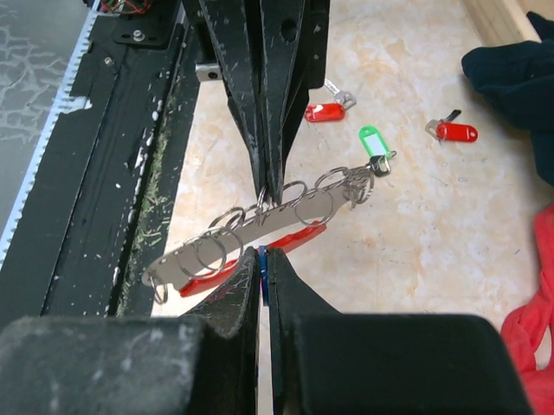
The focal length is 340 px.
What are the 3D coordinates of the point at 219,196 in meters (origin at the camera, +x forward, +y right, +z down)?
(0.364, -0.061, -0.015)

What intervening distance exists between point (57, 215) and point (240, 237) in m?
0.273

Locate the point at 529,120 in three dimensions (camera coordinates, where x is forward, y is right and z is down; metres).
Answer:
(0.333, 0.251, -0.089)

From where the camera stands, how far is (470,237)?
34.9 centimetres

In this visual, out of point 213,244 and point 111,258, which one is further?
point 111,258

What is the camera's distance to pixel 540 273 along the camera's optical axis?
32.1 cm

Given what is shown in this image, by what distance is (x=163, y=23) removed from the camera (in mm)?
434

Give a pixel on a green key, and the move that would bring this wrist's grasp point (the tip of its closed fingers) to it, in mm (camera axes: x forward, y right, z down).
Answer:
(372, 137), offset (236, 113, -103)

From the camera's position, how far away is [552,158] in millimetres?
319

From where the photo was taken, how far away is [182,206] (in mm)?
360

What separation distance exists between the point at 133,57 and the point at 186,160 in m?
0.164

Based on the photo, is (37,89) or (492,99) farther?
(37,89)

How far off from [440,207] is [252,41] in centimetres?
29.0

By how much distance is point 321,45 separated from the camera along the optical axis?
0.596 feet

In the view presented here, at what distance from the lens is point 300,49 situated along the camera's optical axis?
6.69 inches

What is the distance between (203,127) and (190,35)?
6.22 inches

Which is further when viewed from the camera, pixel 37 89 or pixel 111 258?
pixel 37 89

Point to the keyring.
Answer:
[262, 201]

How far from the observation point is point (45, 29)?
1.431ft
